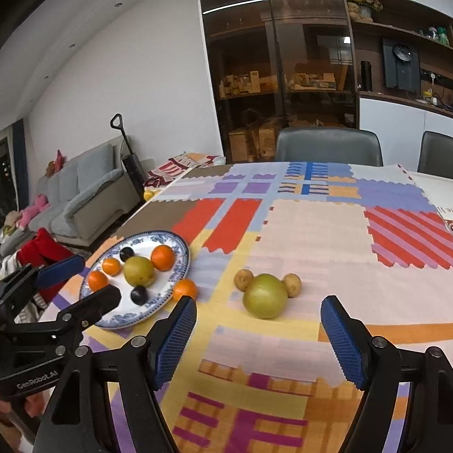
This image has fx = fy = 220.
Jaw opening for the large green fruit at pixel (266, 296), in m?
roughly 0.045 m

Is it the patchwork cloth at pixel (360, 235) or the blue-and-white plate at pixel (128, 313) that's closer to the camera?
Should be the blue-and-white plate.

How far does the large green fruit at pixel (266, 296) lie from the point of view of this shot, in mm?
Around 215 mm.

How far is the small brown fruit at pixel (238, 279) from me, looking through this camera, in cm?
Approximately 26.0 cm.

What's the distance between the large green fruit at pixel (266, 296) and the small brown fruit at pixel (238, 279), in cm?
It comes to 5.6 cm.

